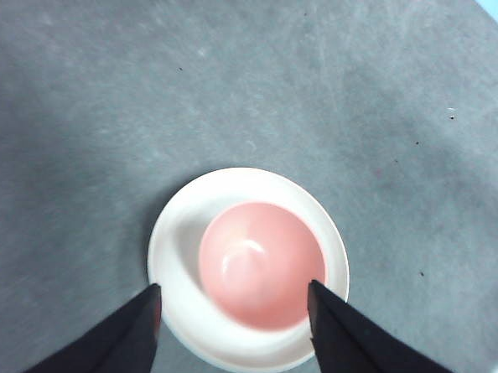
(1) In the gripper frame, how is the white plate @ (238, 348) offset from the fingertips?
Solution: right 0.1 centimetres / down 17.9 centimetres / forward 17.7 centimetres
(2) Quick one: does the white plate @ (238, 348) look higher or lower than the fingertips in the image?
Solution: lower
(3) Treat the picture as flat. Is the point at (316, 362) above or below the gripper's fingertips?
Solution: below
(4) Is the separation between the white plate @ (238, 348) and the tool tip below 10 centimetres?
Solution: no
